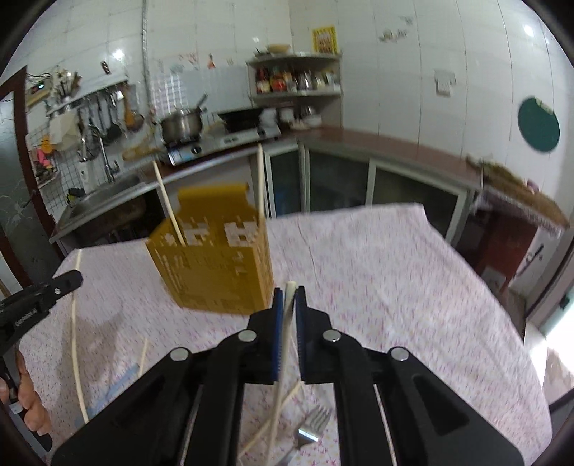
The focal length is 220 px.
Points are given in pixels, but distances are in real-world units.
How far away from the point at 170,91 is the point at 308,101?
1.177 metres

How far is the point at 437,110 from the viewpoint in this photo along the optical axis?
1.034 meters

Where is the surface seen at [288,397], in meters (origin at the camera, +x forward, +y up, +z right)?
(0.205, -0.187, 0.001)

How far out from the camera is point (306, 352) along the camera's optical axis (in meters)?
0.072

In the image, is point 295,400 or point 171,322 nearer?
point 295,400

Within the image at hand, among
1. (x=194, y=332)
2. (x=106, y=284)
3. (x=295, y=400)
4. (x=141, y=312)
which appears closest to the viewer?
(x=295, y=400)

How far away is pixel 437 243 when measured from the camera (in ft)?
1.293

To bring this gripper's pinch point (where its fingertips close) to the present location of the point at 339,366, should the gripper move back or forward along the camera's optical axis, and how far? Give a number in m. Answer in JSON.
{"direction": "back", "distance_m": 0.068}

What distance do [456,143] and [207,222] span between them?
1548 mm

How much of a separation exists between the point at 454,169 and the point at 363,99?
969 mm

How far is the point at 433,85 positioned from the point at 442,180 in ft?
2.638

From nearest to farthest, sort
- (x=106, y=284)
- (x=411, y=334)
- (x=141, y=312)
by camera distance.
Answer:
(x=411, y=334) → (x=141, y=312) → (x=106, y=284)

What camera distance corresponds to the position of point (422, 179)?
86.2 cm

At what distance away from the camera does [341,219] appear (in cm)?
49.7

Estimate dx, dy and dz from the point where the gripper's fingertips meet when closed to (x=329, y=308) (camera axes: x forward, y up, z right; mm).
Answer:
(177, -71, 60)

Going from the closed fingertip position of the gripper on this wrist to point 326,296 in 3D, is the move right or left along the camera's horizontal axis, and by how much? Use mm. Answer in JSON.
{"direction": "right", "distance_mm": 59}

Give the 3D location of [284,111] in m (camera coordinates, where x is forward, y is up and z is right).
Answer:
(1.682, 1.063, -0.028)

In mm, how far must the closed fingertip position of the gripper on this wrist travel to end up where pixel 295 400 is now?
169

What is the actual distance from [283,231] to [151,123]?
1338 mm

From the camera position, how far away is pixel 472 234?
1.112 meters

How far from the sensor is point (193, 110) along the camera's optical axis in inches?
38.51

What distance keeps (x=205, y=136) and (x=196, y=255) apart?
3.892 ft

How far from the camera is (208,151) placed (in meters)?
1.045

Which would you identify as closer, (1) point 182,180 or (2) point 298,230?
(2) point 298,230

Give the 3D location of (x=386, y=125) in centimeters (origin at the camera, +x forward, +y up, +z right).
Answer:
(138.6, 81.7, 73.9)

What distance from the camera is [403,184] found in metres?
0.982

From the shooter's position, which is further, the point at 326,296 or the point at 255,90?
the point at 255,90
